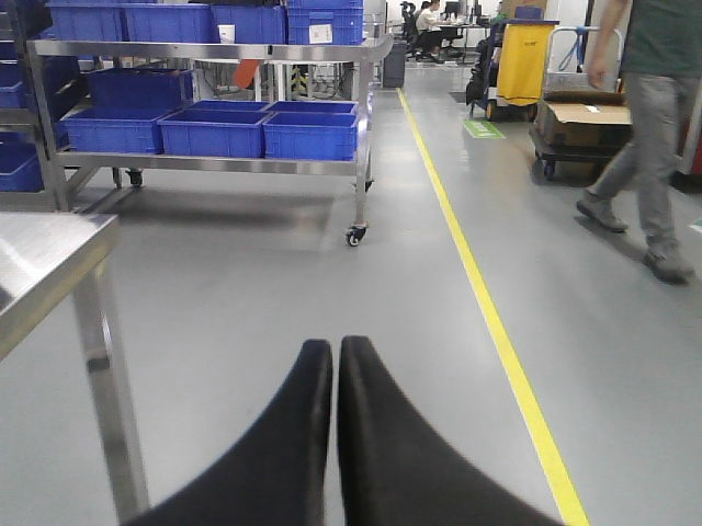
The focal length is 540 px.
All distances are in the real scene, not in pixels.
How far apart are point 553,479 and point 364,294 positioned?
3.163 feet

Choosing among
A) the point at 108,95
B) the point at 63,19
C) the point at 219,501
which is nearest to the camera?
the point at 219,501

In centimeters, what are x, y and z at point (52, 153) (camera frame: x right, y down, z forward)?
(-131.4, -39.3, 250.1)

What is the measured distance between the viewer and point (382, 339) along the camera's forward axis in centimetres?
182.2

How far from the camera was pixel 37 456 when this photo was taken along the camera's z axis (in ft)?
4.355

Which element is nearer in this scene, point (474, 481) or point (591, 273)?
point (474, 481)

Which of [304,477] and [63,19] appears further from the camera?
[63,19]

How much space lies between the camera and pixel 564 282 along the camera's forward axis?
2228 millimetres

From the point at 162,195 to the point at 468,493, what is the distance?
3.211 m

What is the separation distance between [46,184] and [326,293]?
4.861ft

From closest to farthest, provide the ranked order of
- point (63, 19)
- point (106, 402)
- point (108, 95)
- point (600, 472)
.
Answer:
point (106, 402) < point (600, 472) < point (63, 19) < point (108, 95)

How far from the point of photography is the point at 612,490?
1269mm

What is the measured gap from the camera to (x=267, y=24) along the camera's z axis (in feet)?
7.748

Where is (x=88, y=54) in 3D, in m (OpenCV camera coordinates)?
(-1.071, -0.792, 2.332)

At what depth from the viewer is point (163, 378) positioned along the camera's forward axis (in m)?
1.611

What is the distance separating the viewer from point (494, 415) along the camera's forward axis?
4.893 ft

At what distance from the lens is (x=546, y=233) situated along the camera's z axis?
269.5 cm

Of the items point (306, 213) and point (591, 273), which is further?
point (306, 213)

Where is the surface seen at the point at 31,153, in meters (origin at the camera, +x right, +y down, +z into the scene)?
(-1.491, -0.416, 2.646)

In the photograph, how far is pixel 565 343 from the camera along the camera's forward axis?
182.3 centimetres

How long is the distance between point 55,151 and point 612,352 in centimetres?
242.1

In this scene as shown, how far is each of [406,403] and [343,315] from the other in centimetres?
188.1

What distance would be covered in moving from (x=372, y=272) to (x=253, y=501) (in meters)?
2.213
